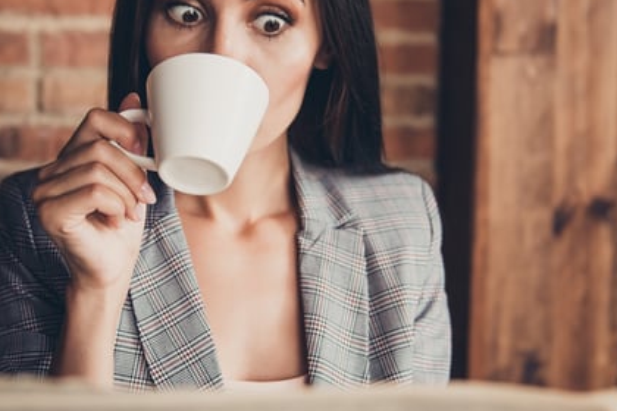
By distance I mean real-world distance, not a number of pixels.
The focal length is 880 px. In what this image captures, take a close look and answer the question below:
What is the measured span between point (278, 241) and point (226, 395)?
0.73m

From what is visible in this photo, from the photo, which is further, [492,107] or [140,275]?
[492,107]

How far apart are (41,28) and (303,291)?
0.75 m

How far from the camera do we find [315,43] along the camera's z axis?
3.51 feet

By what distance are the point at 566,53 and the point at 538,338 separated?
1.81ft

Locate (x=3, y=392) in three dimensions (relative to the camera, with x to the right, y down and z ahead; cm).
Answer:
(-16, 10, 46)

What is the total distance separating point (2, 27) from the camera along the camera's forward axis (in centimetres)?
150

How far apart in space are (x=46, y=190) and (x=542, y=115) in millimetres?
1130

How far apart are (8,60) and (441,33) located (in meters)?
0.85

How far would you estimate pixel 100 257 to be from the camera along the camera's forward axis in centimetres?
83

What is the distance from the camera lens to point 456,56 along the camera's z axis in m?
1.73

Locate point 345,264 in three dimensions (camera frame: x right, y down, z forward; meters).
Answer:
(0.05, 0.08, 1.17)

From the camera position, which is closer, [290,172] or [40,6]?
[290,172]

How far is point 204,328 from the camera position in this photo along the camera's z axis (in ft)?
3.29

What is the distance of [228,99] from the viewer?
28.6 inches

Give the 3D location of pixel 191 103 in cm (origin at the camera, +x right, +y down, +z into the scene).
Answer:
(-10, -8, 72)

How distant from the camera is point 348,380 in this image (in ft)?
3.61

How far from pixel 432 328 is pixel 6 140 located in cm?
83

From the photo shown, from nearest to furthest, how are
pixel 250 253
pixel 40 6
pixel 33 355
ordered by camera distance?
1. pixel 33 355
2. pixel 250 253
3. pixel 40 6

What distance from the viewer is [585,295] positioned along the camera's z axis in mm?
1769

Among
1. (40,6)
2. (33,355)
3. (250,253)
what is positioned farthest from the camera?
(40,6)

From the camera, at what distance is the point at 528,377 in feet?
5.78

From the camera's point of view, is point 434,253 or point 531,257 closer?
point 434,253
